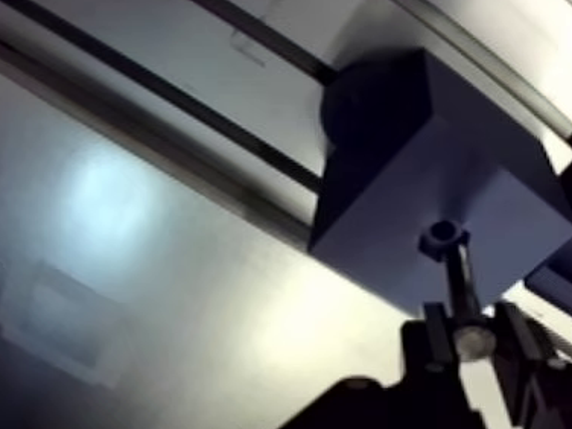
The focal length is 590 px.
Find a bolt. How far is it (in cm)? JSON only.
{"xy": [452, 279], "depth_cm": 18.7}
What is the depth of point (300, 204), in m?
0.29
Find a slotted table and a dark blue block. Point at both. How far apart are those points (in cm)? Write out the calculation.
Slotted table: pixel (288, 95), depth ≈ 25.4 cm
Dark blue block: pixel (393, 160), depth ≈ 19.6 cm
Offset across the image ≈ 6.1 cm
Depth offset = 25.4 − 19.6 = 5.8 cm
Straight-line distance = √(offset across the image² + depth offset²) = √(6.1² + 5.8²) = 8.4 cm
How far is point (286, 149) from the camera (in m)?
0.27
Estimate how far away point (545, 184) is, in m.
0.22
